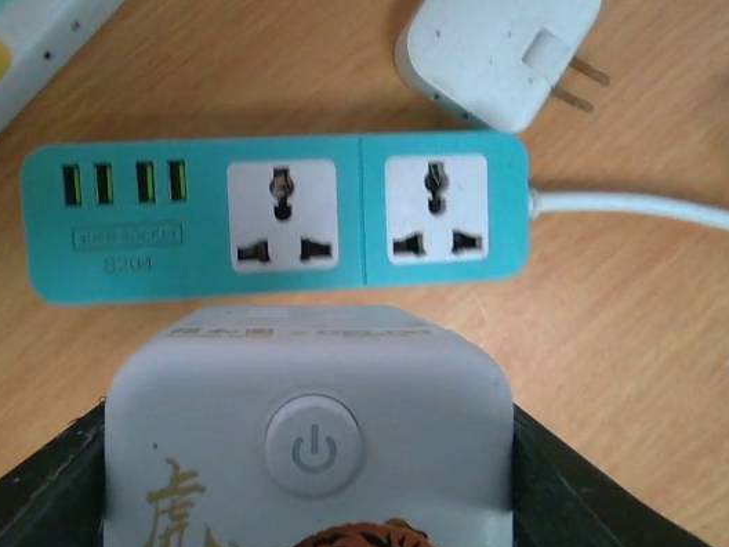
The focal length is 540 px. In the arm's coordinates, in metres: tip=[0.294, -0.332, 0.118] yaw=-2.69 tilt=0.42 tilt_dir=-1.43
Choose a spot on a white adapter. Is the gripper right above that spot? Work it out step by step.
White adapter: at (494, 35)
Where the gripper would land: (311, 430)
Error right in the picture ≈ 0.075 m
Error up in the picture ≈ 0.099 m
Picture right, in the arm's axes = (cos(yaw), sin(yaw)) = (cos(-2.69), sin(-2.69)) = (-0.900, -0.436)
Picture up, in the arm's axes = (-sin(yaw), cos(yaw)) = (0.436, -0.900)
Move = error right · picture right + error up · picture up = 0.075 · (-0.900, -0.436) + 0.099 · (0.436, -0.900) = (-0.024, -0.122) m
Target = tip + move = (0.294, -0.332) + (-0.024, -0.122) = (0.270, -0.454) m
Distance to move = √((-0.024)² + (-0.122)²) = 0.124 m
Lined up (within 0.02 m)? 0.124 ≥ 0.02, so no
